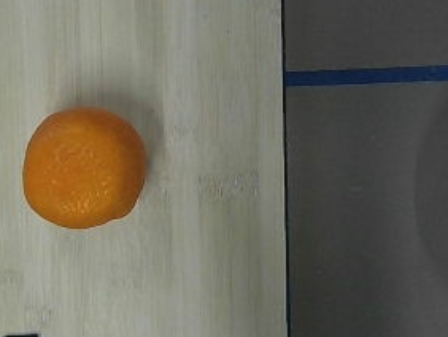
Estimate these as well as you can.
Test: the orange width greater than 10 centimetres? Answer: nope
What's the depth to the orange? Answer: 41.2 centimetres
